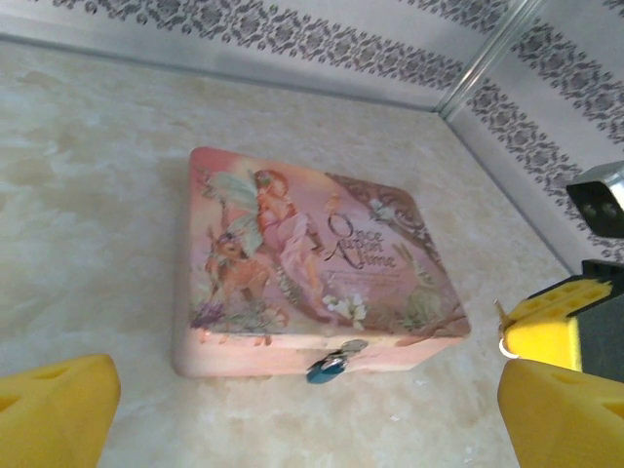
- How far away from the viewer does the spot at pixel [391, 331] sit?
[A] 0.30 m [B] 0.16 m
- [A] 0.30 m
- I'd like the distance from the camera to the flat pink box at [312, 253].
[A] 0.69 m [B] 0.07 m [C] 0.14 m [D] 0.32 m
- [D] 0.32 m
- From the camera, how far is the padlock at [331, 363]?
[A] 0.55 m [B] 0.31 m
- [B] 0.31 m
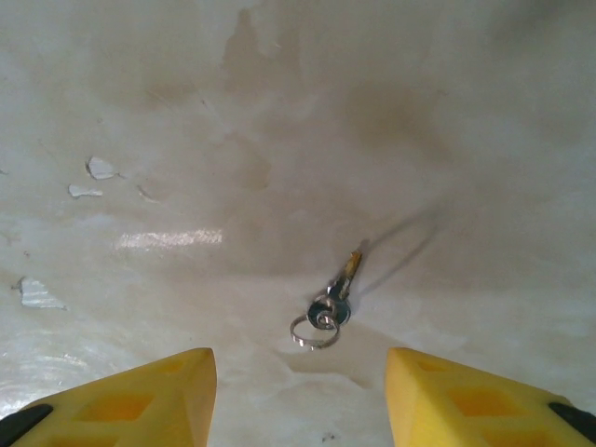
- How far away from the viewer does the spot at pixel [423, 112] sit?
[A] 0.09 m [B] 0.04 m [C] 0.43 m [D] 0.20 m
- [A] 0.09 m
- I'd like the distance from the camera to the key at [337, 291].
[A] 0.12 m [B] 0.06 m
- [A] 0.12 m
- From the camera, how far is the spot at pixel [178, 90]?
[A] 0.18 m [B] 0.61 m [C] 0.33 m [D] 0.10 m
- [D] 0.10 m
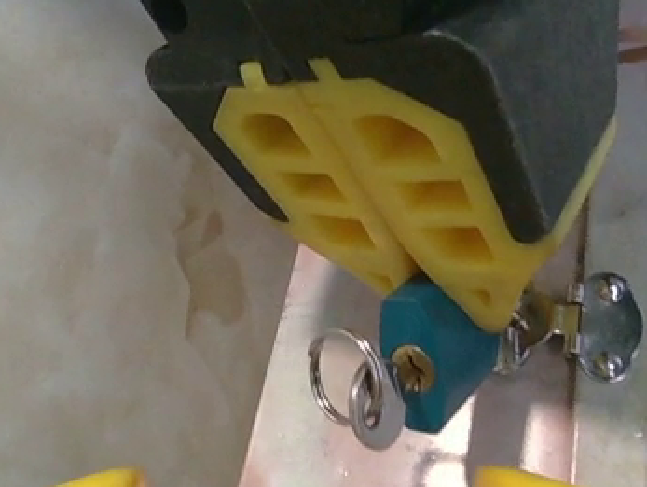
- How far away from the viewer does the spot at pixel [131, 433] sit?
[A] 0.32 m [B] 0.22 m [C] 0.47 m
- [B] 0.22 m
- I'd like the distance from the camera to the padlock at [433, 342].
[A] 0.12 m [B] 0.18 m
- [A] 0.12 m
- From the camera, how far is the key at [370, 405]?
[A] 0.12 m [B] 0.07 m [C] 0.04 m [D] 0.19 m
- [A] 0.12 m
